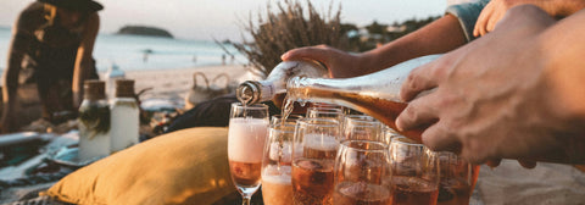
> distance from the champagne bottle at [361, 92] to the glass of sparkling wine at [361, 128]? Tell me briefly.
Looks like 2.4 inches.
